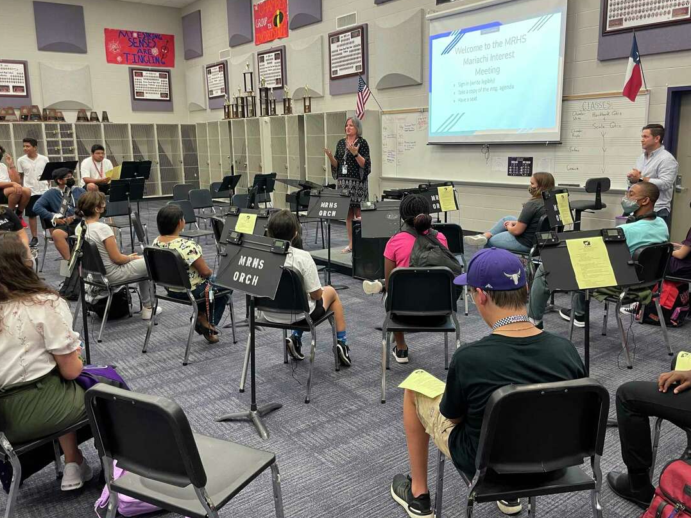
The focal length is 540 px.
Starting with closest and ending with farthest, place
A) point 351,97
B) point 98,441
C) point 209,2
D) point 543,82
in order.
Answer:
point 98,441 < point 543,82 < point 351,97 < point 209,2

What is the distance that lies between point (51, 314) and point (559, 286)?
2.10 metres

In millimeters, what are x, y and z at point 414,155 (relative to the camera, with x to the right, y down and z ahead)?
(1054, -1581, 8207)

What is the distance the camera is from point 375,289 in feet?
10.7

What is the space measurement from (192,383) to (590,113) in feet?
16.8

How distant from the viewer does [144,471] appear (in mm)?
1577

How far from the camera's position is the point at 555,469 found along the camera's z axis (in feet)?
5.23

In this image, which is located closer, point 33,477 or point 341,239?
point 33,477

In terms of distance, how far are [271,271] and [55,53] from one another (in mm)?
12094

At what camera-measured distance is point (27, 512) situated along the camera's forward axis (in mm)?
2200

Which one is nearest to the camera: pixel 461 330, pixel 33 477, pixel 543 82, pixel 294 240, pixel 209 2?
pixel 33 477

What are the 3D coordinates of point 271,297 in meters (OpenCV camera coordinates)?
(-0.32, 0.17, 2.37)

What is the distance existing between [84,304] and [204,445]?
7.15 feet

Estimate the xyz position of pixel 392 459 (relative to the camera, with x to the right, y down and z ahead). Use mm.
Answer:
(217, 931, 2526)

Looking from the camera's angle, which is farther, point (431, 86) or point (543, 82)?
point (431, 86)

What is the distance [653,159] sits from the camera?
5098 millimetres

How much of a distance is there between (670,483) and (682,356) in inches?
31.1

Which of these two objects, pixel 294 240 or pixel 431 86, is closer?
pixel 294 240

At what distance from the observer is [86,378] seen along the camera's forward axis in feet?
7.20

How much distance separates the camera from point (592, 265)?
243cm

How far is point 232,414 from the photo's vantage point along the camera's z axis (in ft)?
9.59

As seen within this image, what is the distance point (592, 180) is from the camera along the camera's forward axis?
227 inches

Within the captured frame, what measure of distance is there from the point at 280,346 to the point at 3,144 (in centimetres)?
1034
